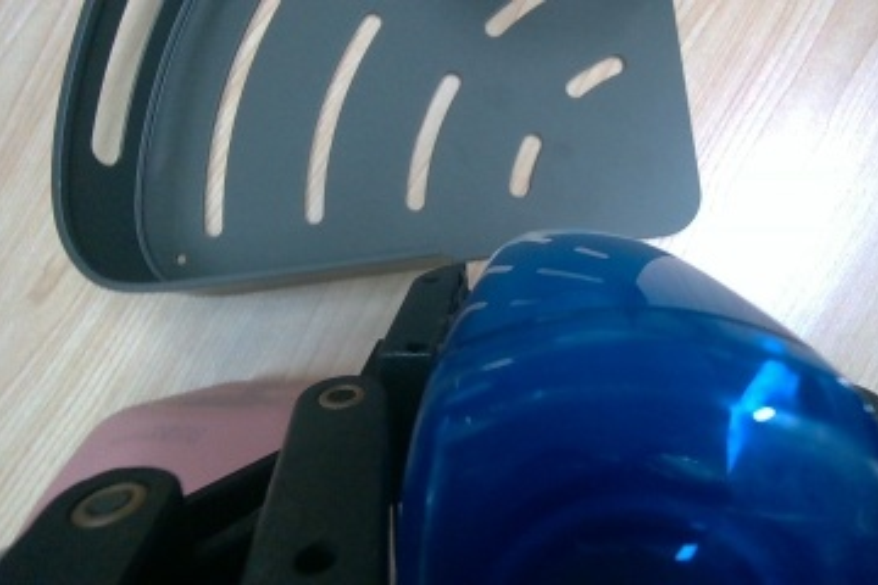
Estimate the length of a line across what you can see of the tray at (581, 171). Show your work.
True size ~ 22.4 cm
Edge pixels: (54, 146), (693, 146)
Size in the image = 693 - 54 = 639 px
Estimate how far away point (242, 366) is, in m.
0.210
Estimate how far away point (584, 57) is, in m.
0.210
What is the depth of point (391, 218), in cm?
21.0
